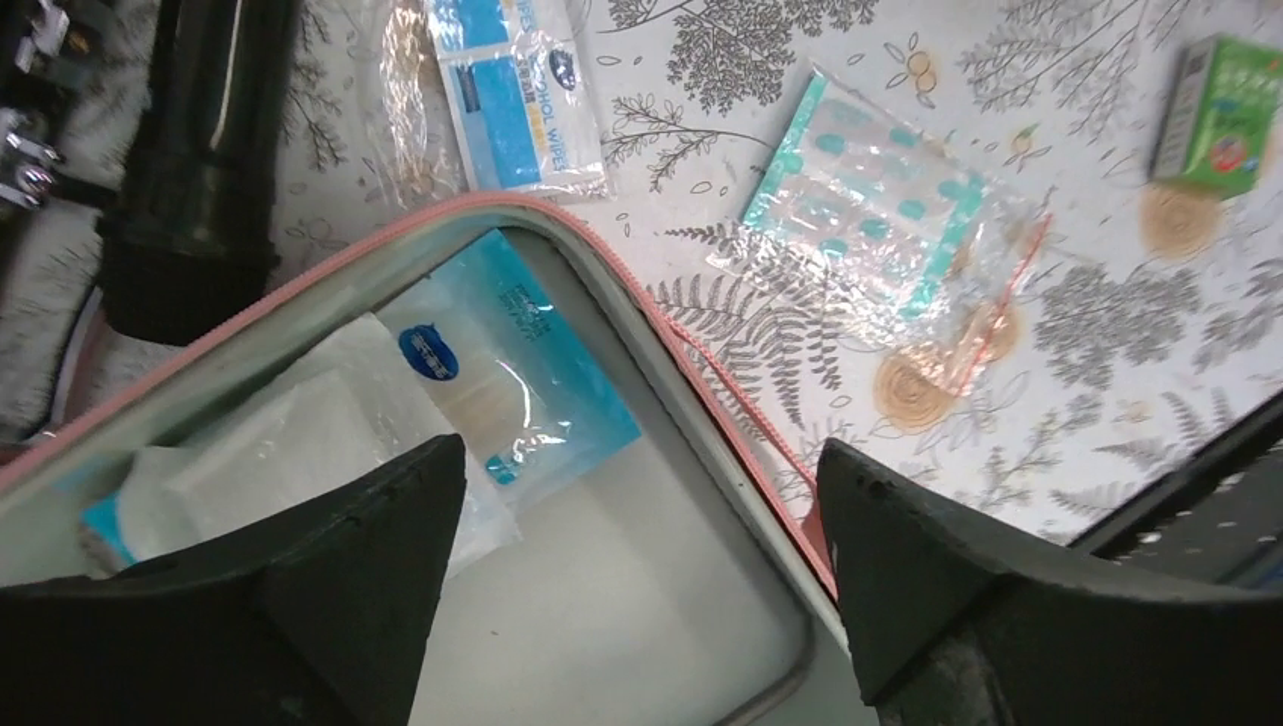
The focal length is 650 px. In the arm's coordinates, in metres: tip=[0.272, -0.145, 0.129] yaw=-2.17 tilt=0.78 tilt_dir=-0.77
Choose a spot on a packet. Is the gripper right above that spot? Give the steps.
Packet: pixel (519, 386)
Where the gripper would land: (596, 391)
Offset right in the image ≈ -0.029 m
Offset up in the image ≈ 0.001 m
Image right, in the arm's axes = (cos(yaw), sin(yaw)) = (cos(-2.17), sin(-2.17)) = (-0.564, -0.826)
Image up, in the arm's axes = (-sin(yaw), cos(yaw)) = (0.826, -0.564)
Move = offset right × image right + offset up × image up = -0.029 × (-0.564, -0.826) + 0.001 × (0.826, -0.564) = (0.017, 0.023) m
Goal = tip + move = (0.272, -0.145) + (0.017, 0.023) = (0.289, -0.122) m
Distance to move = √(0.017² + 0.023²) = 0.029 m
Lined up (within 0.02 m)? 0.029 ≥ 0.02, so no
